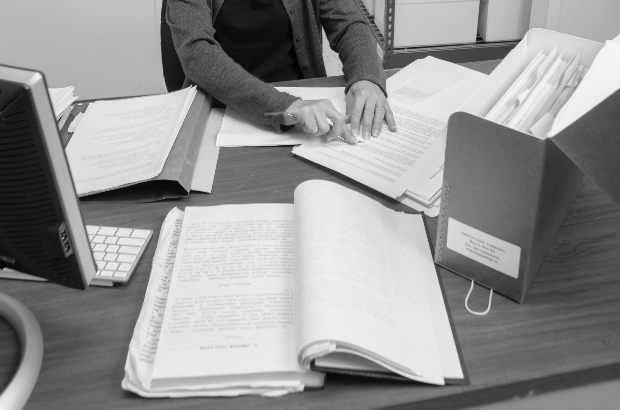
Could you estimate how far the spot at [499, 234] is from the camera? I'd say 981 millimetres.
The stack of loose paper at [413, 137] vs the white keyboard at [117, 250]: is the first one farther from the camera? yes
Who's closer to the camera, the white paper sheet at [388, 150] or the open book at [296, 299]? The open book is nearer.
